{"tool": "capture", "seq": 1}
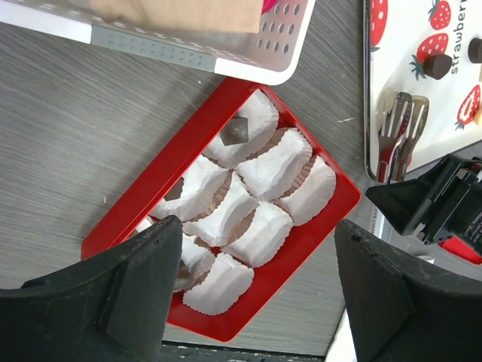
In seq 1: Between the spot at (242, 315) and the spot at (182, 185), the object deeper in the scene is the spot at (242, 315).
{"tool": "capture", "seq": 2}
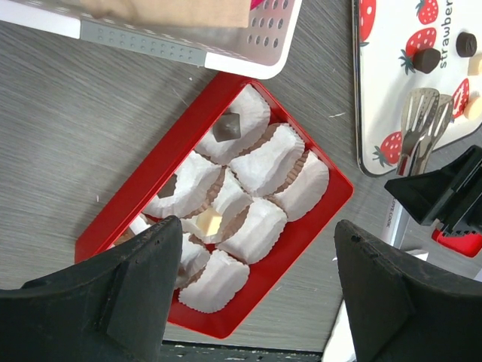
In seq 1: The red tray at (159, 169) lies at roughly 31.1 cm from the camera.
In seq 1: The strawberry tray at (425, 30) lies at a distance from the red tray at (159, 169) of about 35.7 cm.
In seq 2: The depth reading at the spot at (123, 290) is 8.8 cm.
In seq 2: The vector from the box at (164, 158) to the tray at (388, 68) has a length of 30.0 cm.
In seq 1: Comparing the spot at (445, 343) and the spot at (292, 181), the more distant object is the spot at (292, 181).
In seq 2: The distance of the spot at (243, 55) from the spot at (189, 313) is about 30.1 cm.
